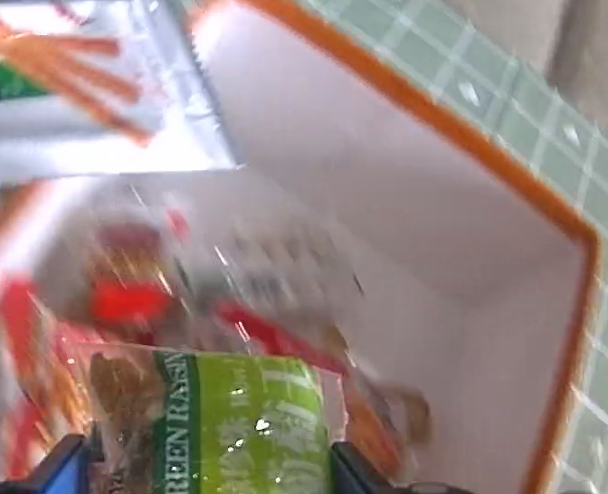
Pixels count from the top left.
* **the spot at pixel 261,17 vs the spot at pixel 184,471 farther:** spot at pixel 261,17
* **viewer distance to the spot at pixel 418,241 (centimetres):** 37.0
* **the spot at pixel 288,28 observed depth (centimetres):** 30.0
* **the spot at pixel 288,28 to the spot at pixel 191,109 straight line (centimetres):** 15.6
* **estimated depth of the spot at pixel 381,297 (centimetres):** 37.8
